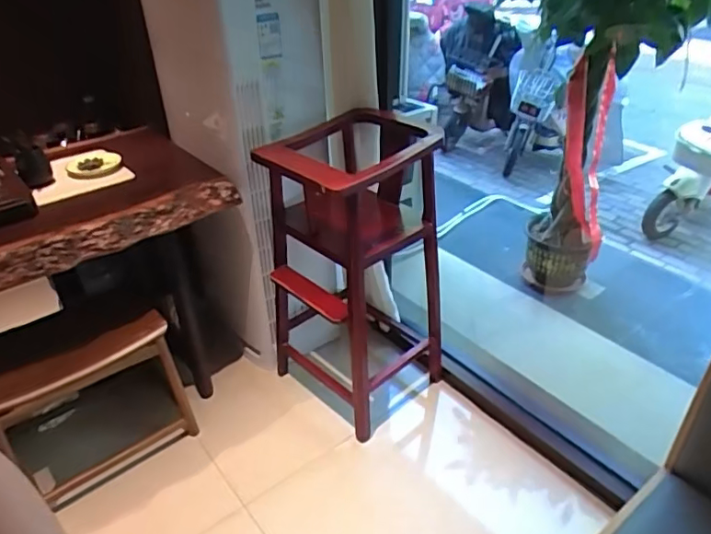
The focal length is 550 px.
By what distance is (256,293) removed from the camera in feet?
6.194

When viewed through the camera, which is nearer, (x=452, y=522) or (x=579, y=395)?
(x=452, y=522)

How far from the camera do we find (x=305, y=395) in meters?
1.957

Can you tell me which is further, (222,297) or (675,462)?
(222,297)

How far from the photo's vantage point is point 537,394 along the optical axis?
1862mm

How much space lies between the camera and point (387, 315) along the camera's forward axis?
211.0cm

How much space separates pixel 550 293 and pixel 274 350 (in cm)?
135.1

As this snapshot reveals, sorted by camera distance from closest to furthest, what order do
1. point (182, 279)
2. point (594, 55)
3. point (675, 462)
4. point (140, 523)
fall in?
point (675, 462) → point (140, 523) → point (182, 279) → point (594, 55)

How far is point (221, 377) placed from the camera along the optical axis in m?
2.004

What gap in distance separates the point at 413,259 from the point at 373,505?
1.408 meters

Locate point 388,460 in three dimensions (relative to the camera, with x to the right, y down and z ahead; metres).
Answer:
(0.103, 0.605, 1.733)

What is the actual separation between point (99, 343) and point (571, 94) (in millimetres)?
2199

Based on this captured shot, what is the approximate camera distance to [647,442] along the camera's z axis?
6.765ft

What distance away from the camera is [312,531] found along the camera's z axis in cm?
154.9

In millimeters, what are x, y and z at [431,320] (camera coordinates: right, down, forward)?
(269, 190, 1956)

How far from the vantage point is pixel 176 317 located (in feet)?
6.717

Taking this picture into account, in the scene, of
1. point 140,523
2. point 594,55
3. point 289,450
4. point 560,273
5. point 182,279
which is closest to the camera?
point 140,523

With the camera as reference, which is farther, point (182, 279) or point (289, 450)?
point (182, 279)

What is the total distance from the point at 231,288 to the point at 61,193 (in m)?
0.613

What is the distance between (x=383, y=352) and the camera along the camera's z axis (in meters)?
2.051

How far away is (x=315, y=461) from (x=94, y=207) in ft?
3.186

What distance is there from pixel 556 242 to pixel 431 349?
38.07 inches

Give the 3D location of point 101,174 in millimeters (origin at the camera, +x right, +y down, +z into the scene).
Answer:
(-755, -275, 1649)
